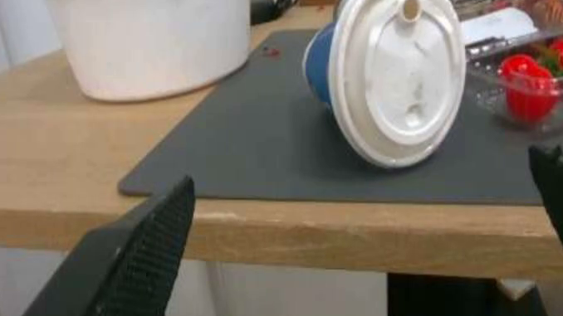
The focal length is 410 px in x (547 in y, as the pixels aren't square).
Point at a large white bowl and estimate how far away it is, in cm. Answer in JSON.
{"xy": [149, 30], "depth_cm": 36.6}
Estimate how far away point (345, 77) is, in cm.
22.6
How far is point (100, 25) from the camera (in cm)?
35.9
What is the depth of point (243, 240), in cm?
22.5
